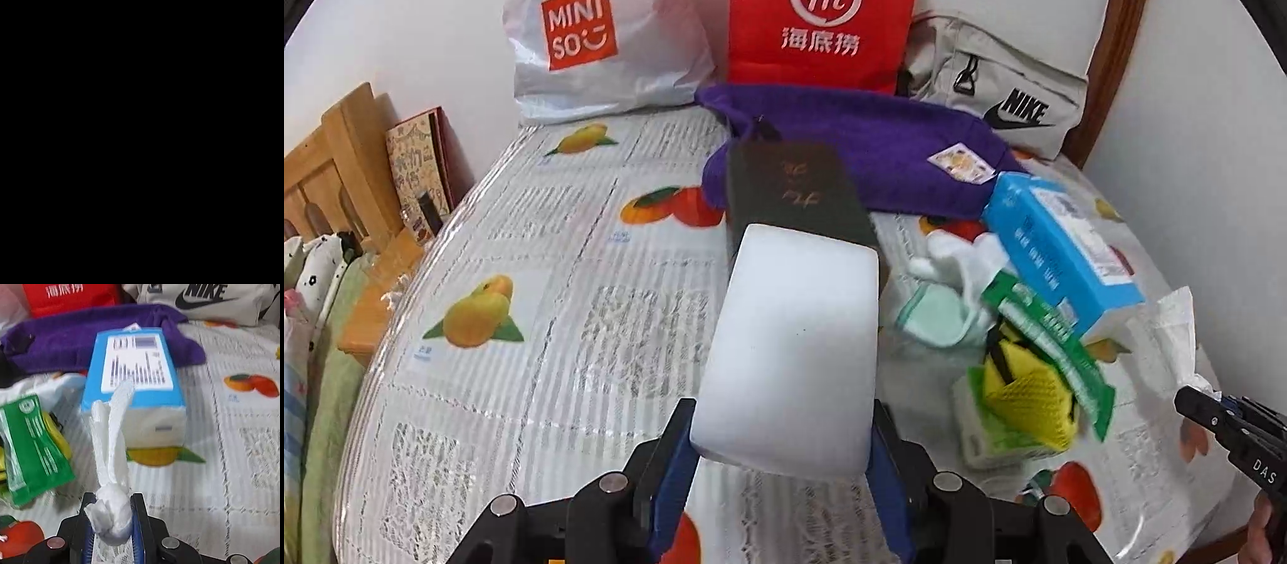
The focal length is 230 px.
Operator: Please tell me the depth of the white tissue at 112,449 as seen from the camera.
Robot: 0.130 m.
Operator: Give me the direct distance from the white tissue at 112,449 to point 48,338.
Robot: 0.401 m.
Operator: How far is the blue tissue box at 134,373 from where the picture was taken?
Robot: 0.209 m.
